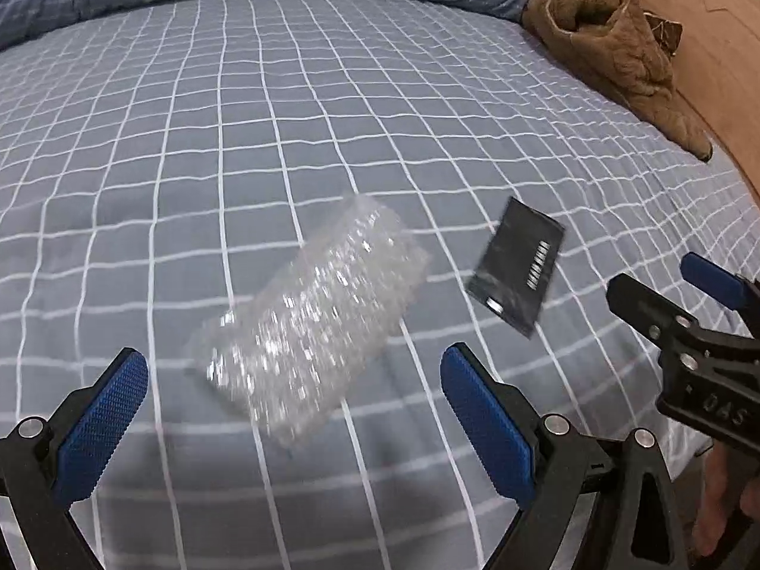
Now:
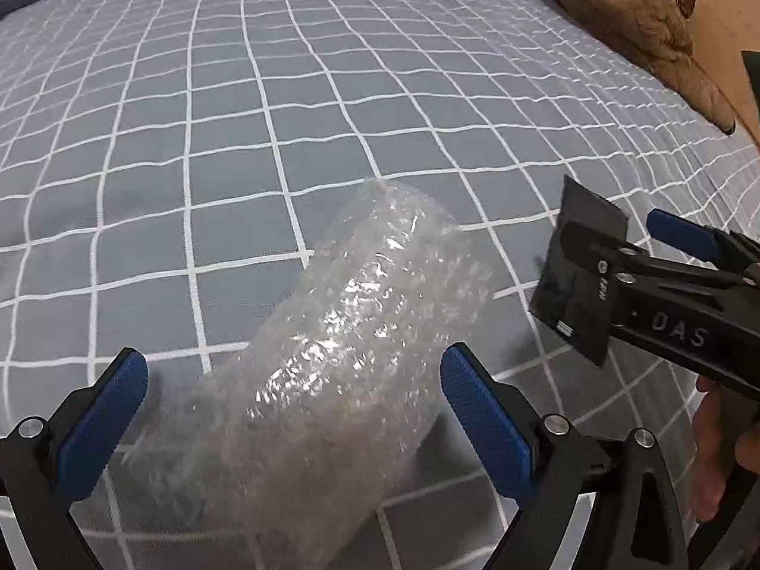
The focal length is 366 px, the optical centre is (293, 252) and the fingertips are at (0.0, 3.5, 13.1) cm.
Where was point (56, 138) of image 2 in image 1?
[112, 152]
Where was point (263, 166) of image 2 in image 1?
[275, 184]
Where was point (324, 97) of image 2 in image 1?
[323, 135]
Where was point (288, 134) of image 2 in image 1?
[294, 163]
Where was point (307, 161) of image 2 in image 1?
[306, 182]
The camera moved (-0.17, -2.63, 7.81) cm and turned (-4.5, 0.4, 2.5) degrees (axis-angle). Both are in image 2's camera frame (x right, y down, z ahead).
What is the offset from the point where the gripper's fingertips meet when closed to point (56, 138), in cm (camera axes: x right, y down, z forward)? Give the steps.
Same point in image 1: (112, 152)
Lens distortion: too large to triangulate
Depth by eye ≈ 22.8 cm
Right of the camera ≈ -18.2 cm
Down from the camera ≈ -8.8 cm
From the fingertips = (right, down, depth) − fingertips = (-18.2, -8.8, 22.8) − (0.0, 3.5, 13.1) = (-18.2, -12.3, 9.7) cm
Is that point where the fingertips would close? no
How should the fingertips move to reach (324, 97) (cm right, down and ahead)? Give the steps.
Same point in image 1: (323, 135)
Lens distortion: small
Without the rotation = (323, 135) rotated by (4.5, -0.4, -2.5) degrees = (315, 101)
Disparity in x = 315 − 324 = -9 px, too small to triangulate
Depth by eye ≈ 23.7 cm
Right of the camera ≈ 2.2 cm
Down from the camera ≈ -10.8 cm
From the fingertips = (right, down, depth) − fingertips = (2.2, -10.8, 23.7) − (0.0, 3.5, 13.1) = (2.2, -14.3, 10.6) cm
Is that point where the fingertips would close? no
